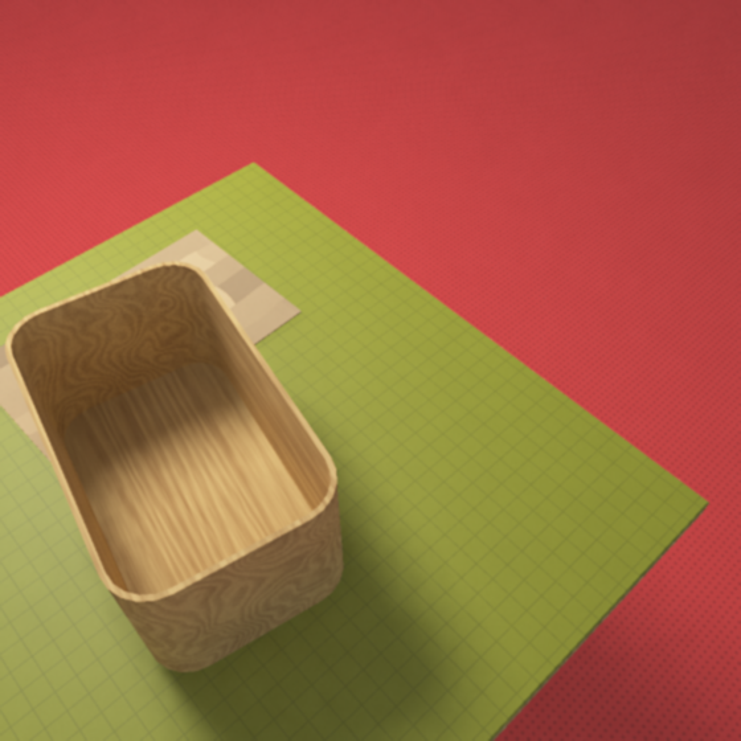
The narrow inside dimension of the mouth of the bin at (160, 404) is 21 cm.
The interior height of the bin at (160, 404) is 17 cm.
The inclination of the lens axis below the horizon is 52°.
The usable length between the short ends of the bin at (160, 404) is 35 cm.
